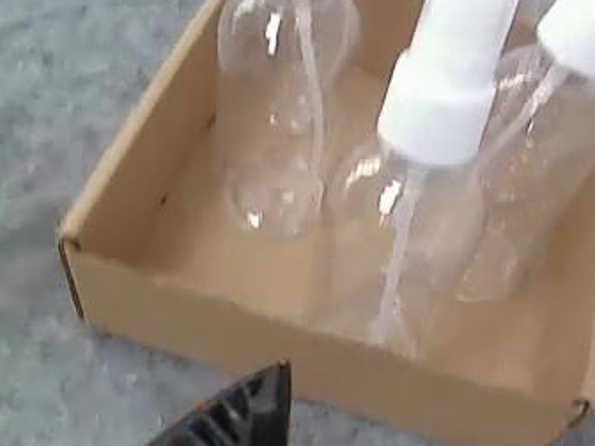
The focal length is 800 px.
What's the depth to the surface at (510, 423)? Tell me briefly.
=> About 24.6 centimetres.
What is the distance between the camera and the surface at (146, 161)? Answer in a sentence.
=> The surface at (146, 161) sits about 29.9 centimetres away.
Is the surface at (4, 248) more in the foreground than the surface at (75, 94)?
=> Yep
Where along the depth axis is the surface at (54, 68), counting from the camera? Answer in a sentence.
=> It's about 36.8 centimetres away.
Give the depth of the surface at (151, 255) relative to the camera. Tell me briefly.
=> Roughly 31.4 centimetres.
